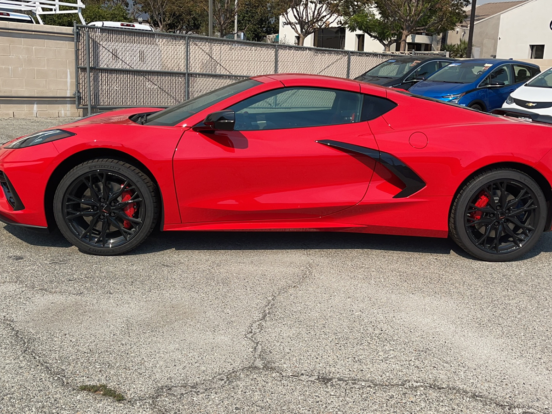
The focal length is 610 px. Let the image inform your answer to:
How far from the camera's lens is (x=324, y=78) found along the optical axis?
474 centimetres

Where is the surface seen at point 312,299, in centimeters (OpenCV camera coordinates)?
(23, 58, 386)

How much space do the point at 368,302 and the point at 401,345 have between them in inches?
22.7

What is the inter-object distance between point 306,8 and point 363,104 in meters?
39.8

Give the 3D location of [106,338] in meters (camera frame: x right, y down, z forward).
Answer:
(-0.90, 0.69, 3.27)

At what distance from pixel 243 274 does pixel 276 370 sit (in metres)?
1.33

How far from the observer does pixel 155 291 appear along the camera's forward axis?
12.9 ft

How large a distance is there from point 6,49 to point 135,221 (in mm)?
10342

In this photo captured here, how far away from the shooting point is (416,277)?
170 inches

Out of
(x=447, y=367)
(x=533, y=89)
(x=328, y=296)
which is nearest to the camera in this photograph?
(x=447, y=367)

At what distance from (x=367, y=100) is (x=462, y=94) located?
8504 millimetres

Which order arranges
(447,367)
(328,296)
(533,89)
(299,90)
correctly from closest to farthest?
1. (447,367)
2. (328,296)
3. (299,90)
4. (533,89)

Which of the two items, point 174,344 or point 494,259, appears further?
point 494,259

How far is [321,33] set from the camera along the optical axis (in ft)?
205

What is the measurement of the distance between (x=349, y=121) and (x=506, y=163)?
1.23m

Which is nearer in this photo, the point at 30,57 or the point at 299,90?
the point at 299,90

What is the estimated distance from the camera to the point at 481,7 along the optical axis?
67.1m

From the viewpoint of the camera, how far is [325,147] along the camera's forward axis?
14.6ft

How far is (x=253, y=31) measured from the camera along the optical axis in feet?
202

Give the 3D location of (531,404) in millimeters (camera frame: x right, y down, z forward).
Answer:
(1168, 901, 2761)

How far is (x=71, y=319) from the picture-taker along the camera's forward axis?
348 centimetres

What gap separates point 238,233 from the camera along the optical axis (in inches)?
207
